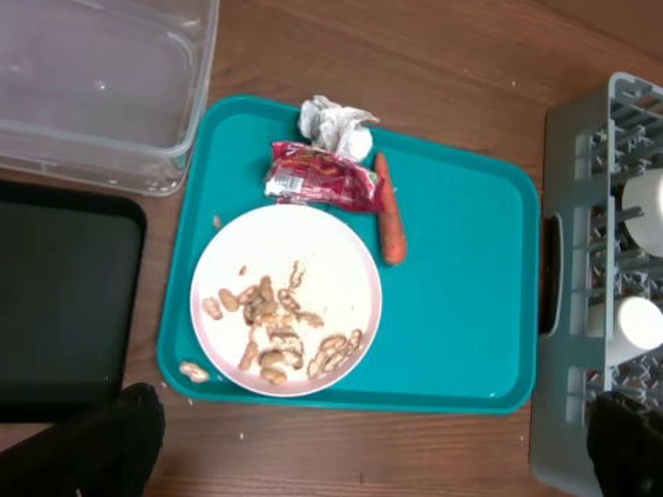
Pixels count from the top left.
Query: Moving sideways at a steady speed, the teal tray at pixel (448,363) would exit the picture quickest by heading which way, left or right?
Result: right
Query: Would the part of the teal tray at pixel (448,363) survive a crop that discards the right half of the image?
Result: no
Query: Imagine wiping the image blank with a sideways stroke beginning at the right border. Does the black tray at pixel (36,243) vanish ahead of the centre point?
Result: no
